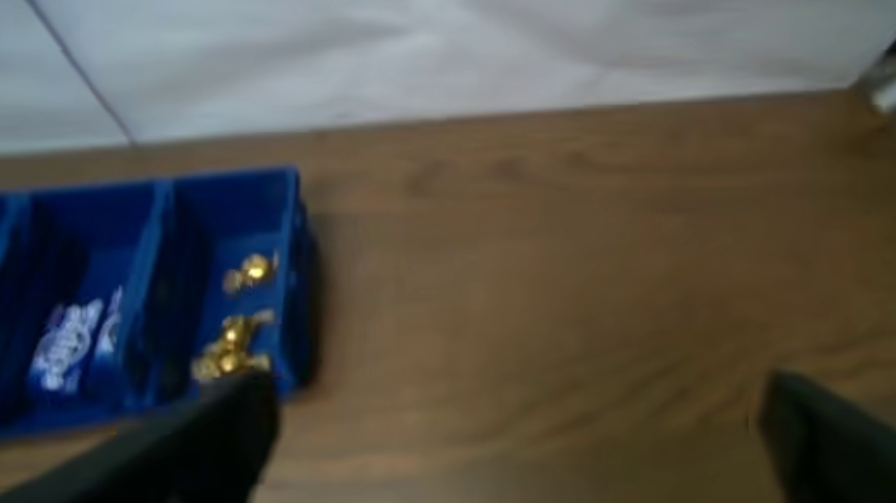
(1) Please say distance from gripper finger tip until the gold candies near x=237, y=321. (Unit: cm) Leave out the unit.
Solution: 40.3
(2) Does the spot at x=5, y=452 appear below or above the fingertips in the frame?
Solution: below
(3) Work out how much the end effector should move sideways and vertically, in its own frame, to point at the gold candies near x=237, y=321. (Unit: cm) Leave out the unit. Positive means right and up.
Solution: (-22.7, -21.3)
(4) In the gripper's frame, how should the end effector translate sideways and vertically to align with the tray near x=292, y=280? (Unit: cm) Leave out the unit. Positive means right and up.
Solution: (-17.0, -16.5)
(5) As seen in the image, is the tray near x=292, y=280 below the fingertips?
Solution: no
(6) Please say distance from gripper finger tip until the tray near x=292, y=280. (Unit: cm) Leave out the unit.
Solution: 34.1
